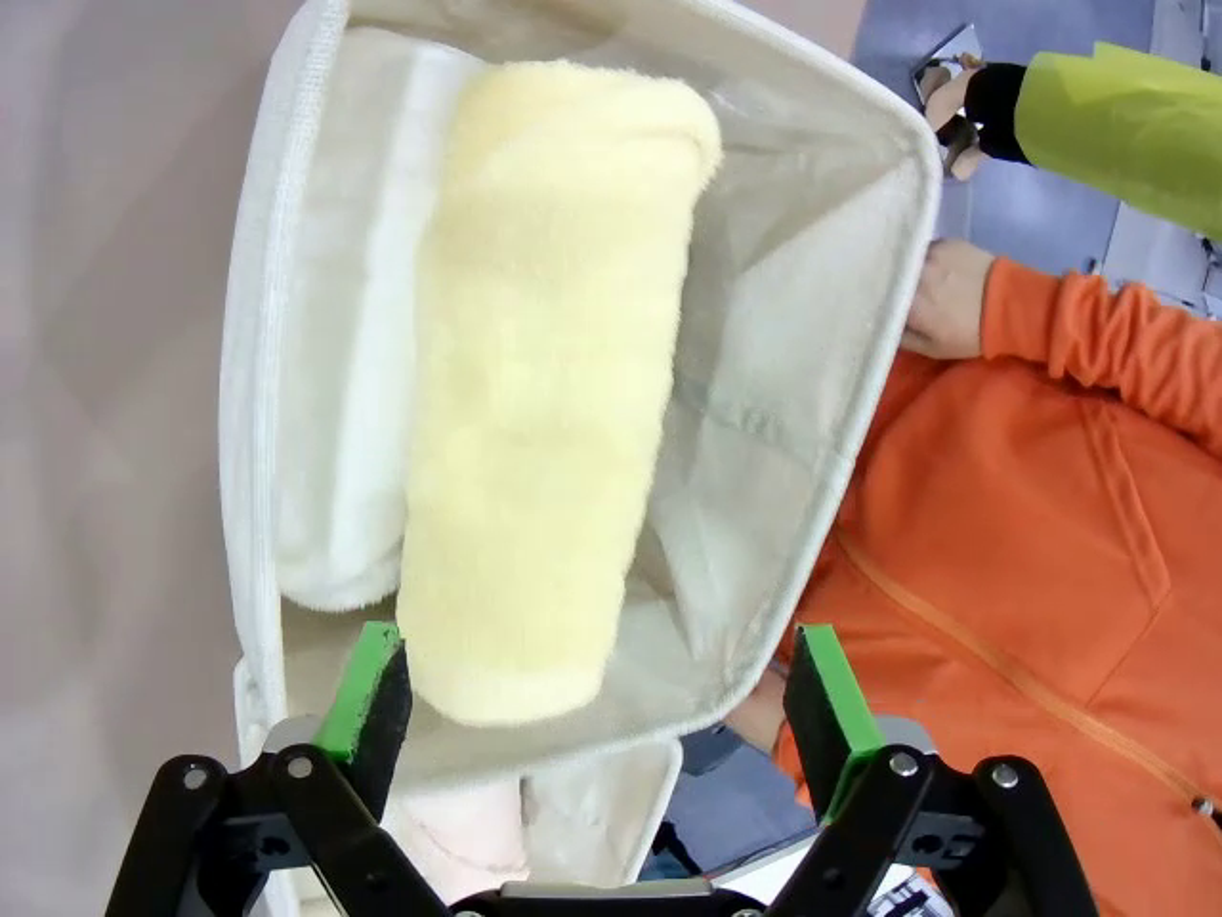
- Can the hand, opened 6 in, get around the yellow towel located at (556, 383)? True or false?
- true
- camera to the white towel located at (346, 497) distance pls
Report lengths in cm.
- 21 cm
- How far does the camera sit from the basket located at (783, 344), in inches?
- 11 in
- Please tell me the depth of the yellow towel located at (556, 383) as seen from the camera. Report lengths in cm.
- 18 cm
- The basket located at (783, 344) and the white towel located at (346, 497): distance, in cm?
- 19 cm
